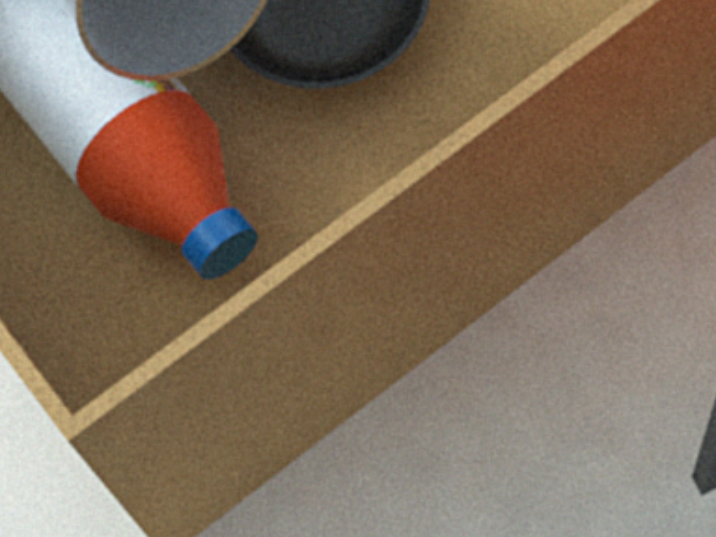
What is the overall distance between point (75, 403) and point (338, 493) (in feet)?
0.393

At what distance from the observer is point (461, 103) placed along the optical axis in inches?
31.87

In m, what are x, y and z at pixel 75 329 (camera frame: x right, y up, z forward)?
(-0.122, -0.026, 0.785)

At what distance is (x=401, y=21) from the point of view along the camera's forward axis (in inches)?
32.19

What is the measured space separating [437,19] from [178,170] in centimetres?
15.4

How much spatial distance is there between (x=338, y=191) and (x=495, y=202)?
0.135 meters

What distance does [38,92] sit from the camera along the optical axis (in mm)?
768

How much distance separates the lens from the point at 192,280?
788 millimetres

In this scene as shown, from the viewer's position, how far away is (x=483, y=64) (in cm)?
81.6

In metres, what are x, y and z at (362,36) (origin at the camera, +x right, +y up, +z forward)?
(0.002, 0.106, 0.822)

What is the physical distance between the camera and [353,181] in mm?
799

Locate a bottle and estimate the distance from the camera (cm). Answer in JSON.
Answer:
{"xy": [101, 114], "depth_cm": 75.3}

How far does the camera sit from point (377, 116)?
0.811 meters

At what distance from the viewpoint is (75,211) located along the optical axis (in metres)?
0.806
